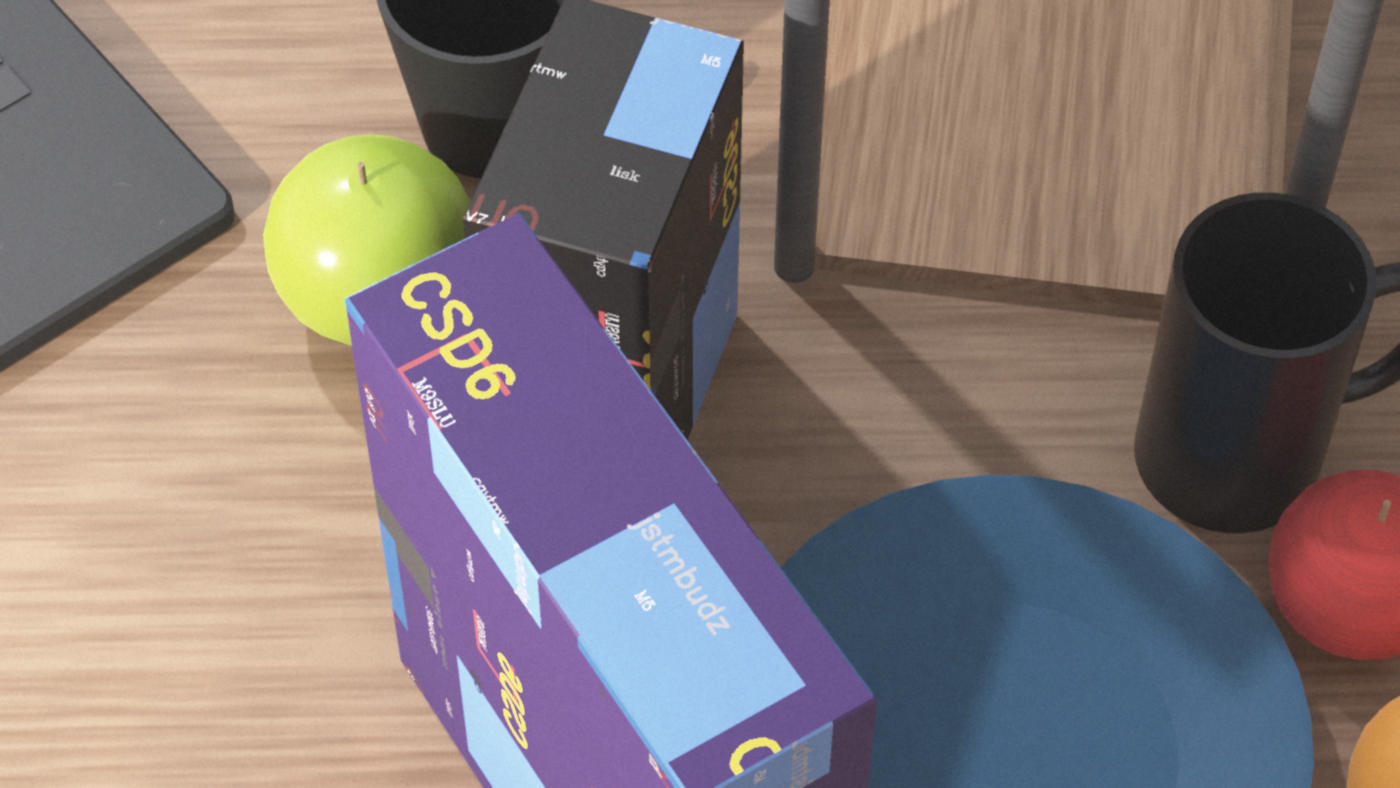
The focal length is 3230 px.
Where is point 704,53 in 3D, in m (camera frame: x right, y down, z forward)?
(0.001, -0.108, 1.028)

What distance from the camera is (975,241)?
1168 millimetres

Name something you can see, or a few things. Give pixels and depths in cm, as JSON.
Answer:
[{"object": "cup", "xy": [466, 86], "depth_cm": 113.5}]

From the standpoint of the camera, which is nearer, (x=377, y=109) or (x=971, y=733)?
(x=971, y=733)

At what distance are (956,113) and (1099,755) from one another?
0.265 m

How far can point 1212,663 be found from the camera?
1072 millimetres

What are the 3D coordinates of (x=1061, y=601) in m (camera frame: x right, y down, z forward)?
(0.122, 0.070, 1.092)

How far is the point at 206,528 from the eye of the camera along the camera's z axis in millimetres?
1113

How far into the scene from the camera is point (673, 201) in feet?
3.268

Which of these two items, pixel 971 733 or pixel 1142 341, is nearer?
pixel 971 733

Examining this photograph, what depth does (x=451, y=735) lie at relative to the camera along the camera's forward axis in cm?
106.5

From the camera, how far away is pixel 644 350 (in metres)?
1.021

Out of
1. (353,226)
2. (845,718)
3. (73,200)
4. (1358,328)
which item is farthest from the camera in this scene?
(73,200)

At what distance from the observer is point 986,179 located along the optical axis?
46.60 inches

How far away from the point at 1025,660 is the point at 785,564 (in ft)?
0.283

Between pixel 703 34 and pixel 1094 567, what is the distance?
22.6 cm

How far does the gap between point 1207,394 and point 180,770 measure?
35.8 cm

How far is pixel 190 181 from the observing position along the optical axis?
1.179 m
